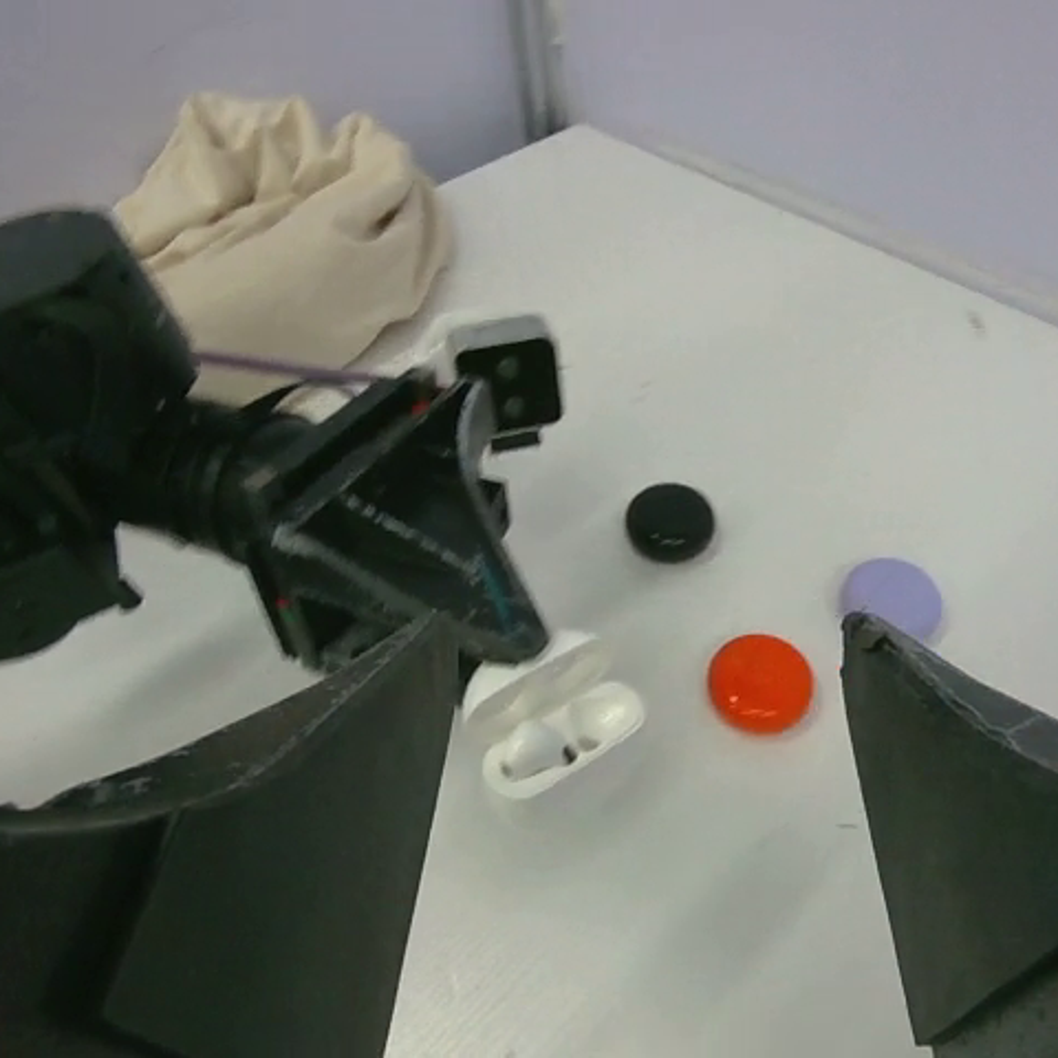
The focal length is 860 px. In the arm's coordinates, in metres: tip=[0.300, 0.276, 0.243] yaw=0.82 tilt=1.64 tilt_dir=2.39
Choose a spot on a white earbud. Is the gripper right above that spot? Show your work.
White earbud: at (534, 750)
Where the gripper would land: (664, 999)
Error right in the picture ≈ -0.033 m
Error up in the picture ≈ 0.024 m
Picture right, in the arm's axes = (cos(yaw), sin(yaw)) = (cos(0.82), sin(0.82)) = (0.682, 0.731)
Picture up, in the arm's axes = (-sin(yaw), cos(yaw)) = (-0.731, 0.682)
Move = error right * picture right + error up * picture up = -0.033 * (0.682, 0.731) + 0.024 * (-0.731, 0.682) = (-0.040, -0.008) m
New position = tip + move = (0.300, 0.276) + (-0.040, -0.008) = (0.260, 0.268) m
Length of the move = sqrt((-0.040)^2 + (-0.008)^2) = 0.041 m
Lined up (within 0.02 m)? 0.041 >= 0.02, so no
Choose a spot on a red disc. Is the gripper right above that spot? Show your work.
Red disc: at (759, 673)
Where the gripper would land: (664, 999)
Error right in the picture ≈ 0.045 m
Error up in the picture ≈ 0.131 m
Picture right, in the arm's axes = (cos(yaw), sin(yaw)) = (cos(0.82), sin(0.82)) = (0.682, 0.731)
Picture up, in the arm's axes = (-sin(yaw), cos(yaw)) = (-0.731, 0.682)
Move = error right * picture right + error up * picture up = 0.045 * (0.682, 0.731) + 0.131 * (-0.731, 0.682) = (-0.065, 0.122) m
New position = tip + move = (0.300, 0.276) + (-0.065, 0.122) = (0.235, 0.398) m
Length of the move = sqrt((-0.065)^2 + 0.122^2) = 0.138 m
Lined up (within 0.02 m)? 0.138 >= 0.02, so no
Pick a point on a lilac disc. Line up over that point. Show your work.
Lilac disc: at (887, 589)
Where the gripper would land: (664, 999)
Error right in the picture ≈ 0.112 m
Error up in the picture ≈ 0.178 m
Picture right, in the arm's axes = (cos(yaw), sin(yaw)) = (cos(0.82), sin(0.82)) = (0.682, 0.731)
Picture up, in the arm's axes = (-sin(yaw), cos(yaw)) = (-0.731, 0.682)
Move = error right * picture right + error up * picture up = 0.112 * (0.682, 0.731) + 0.178 * (-0.731, 0.682) = (-0.054, 0.203) m
New position = tip + move = (0.300, 0.276) + (-0.054, 0.203) = (0.246, 0.479) m
Length of the move = sqrt((-0.054)^2 + 0.203^2) = 0.210 m
Lined up already (within 0.02 m)? 0.210 >= 0.02, so no
